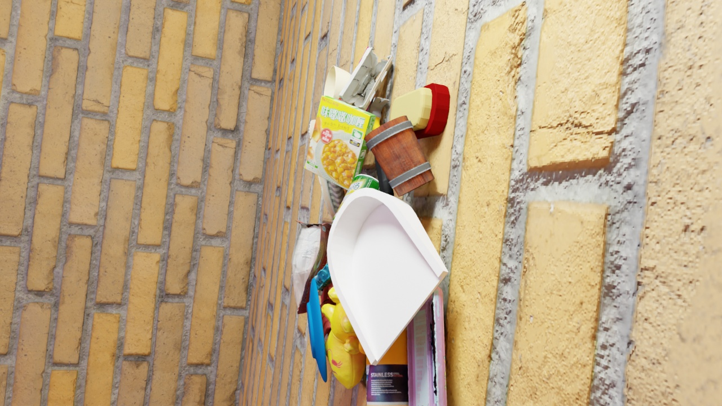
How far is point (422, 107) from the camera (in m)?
0.876
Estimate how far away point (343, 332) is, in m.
0.997
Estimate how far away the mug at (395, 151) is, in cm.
85.7
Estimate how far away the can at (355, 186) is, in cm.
103.9
